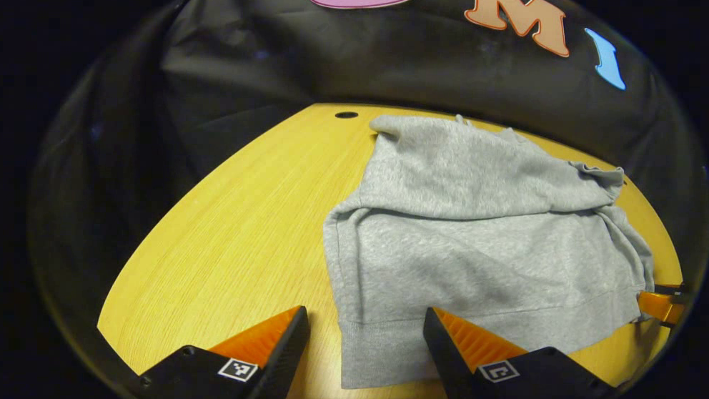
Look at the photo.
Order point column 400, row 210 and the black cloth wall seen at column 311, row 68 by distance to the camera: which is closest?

The nearer one is point column 400, row 210.

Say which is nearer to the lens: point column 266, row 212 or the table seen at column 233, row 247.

Should be the table seen at column 233, row 247.

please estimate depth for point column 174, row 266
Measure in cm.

About 18.1 cm.

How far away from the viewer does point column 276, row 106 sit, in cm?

Roughly 58.7 cm from the viewpoint.

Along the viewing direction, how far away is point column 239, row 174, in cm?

Around 31.5 cm.

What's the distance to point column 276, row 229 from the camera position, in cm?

About 22.1 cm from the camera.

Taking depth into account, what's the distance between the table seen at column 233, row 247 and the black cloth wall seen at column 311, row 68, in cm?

Around 54.2 cm, point to point.

